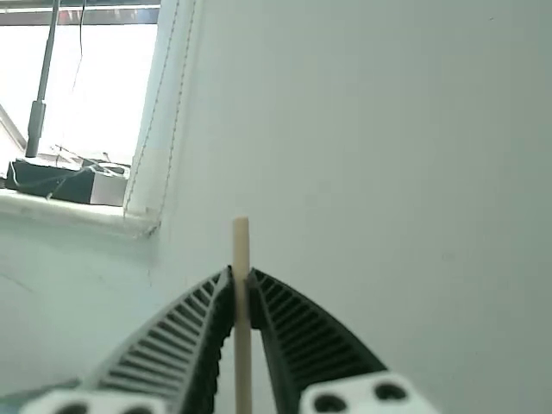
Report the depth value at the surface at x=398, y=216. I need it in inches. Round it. 16
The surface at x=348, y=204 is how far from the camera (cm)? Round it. 43
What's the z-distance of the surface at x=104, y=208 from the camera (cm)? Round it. 49
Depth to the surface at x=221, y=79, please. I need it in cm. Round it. 45
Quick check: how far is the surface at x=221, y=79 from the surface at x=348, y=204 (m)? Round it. 0.20
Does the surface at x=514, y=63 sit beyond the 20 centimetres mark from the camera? Yep
